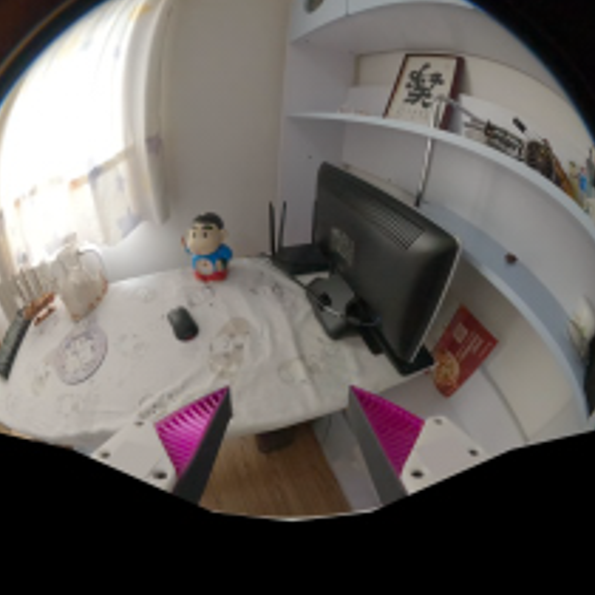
Operator: Find the mouse and give the pixel.
Robot: (x=182, y=324)
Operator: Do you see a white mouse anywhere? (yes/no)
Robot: No
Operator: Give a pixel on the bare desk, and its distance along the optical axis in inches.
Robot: Not in this picture
Operator: Where in the image do you see the dark monitor, and how far from the camera (in inches)?
Robot: (x=381, y=259), 18.7 in
Operator: Distance of the surface at (x=468, y=426) from the lens (inches)? Just the number.
Robot: 23.8
